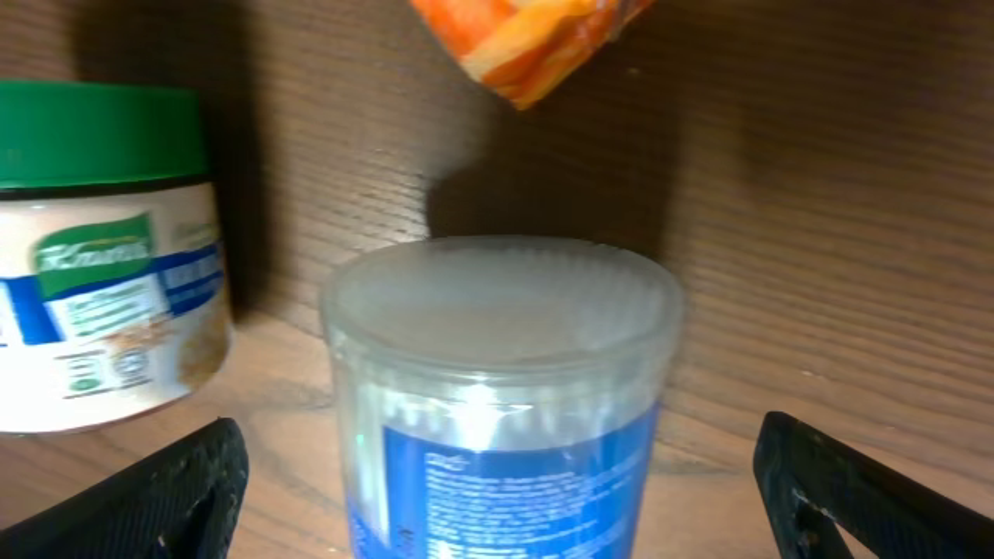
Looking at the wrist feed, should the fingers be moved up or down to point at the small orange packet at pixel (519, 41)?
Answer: Up
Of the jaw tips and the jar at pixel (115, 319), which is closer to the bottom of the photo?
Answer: The jaw tips
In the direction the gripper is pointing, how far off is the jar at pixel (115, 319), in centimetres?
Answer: 3 centimeters
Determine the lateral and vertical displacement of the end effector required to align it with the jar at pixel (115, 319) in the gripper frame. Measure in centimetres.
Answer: Left 9 centimeters and up 1 centimeter
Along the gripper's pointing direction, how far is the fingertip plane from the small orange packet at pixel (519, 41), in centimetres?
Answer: 3 centimeters
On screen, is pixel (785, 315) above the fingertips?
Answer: Yes
